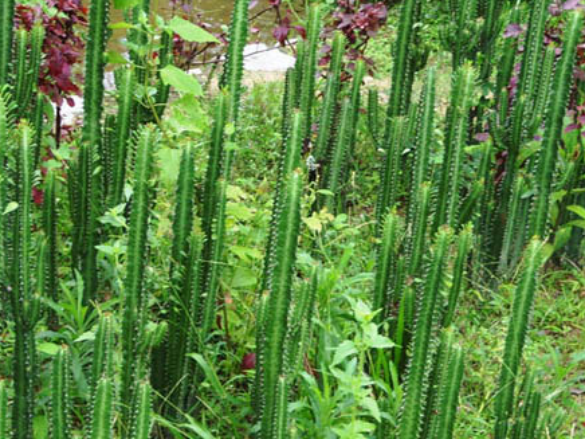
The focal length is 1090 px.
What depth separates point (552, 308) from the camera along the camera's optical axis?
4087 millimetres

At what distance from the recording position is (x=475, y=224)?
4178 millimetres

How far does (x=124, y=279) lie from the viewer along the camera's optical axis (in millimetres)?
2861

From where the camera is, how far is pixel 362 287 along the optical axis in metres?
3.89

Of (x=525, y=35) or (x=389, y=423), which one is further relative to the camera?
(x=525, y=35)

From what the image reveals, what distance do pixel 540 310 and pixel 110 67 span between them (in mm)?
4321

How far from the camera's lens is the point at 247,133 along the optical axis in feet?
17.4

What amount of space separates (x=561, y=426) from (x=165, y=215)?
144cm

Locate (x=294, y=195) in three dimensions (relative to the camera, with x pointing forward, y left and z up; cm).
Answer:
(261, 0, 6)

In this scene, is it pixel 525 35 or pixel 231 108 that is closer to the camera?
pixel 231 108

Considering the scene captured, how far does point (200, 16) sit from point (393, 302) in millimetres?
2751

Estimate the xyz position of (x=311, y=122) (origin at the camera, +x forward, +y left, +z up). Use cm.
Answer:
(469, -8, 41)

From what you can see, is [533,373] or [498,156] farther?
[498,156]

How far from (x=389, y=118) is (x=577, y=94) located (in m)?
0.78

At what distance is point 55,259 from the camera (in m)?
3.30

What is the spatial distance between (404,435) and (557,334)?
148cm

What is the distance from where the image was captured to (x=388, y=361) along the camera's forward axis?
3148 millimetres

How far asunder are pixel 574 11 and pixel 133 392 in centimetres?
199

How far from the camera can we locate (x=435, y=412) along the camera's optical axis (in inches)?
111

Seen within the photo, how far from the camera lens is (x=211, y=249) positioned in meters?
3.18

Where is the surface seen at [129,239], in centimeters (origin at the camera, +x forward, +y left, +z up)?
(277, 42, -5)
